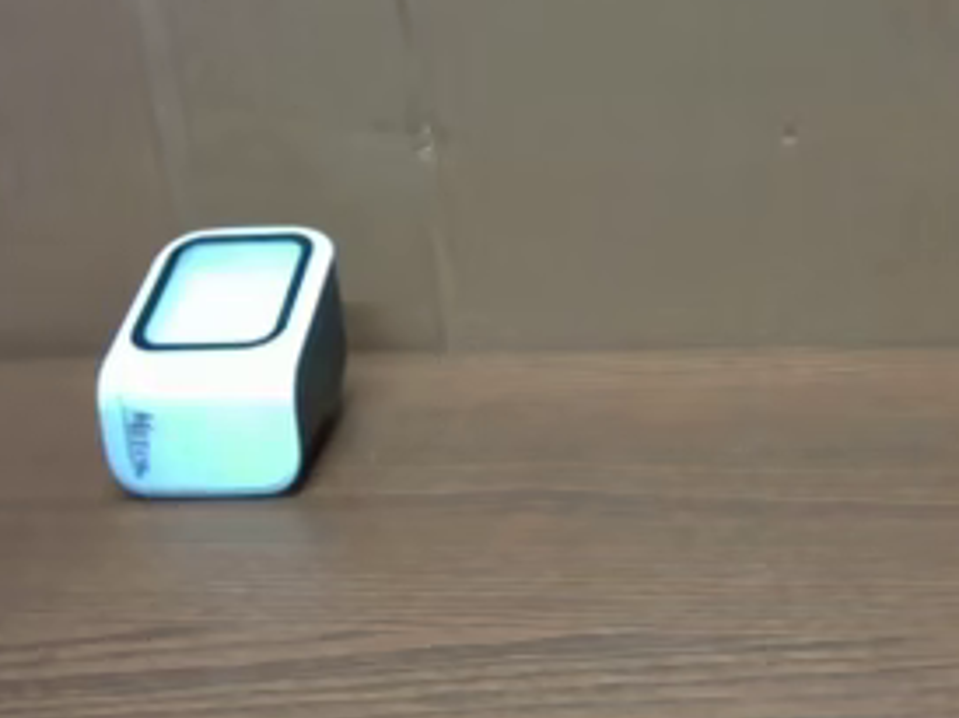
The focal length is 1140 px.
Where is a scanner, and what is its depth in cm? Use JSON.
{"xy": [225, 366], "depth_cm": 49.8}
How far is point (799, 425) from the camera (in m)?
0.558
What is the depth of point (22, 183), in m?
0.643
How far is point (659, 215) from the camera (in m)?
0.623
